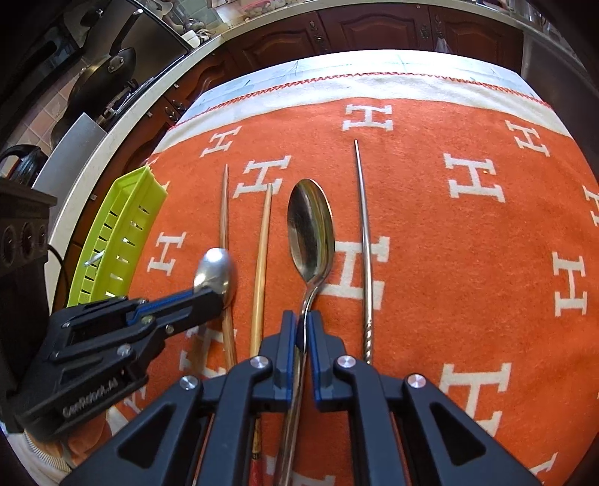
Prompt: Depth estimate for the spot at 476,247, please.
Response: 10.8 cm

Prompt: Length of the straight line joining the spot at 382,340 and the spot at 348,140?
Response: 15.5 cm

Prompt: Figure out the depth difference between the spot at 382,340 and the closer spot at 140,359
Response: 3.7 cm

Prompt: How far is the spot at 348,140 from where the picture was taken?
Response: 17.1 cm

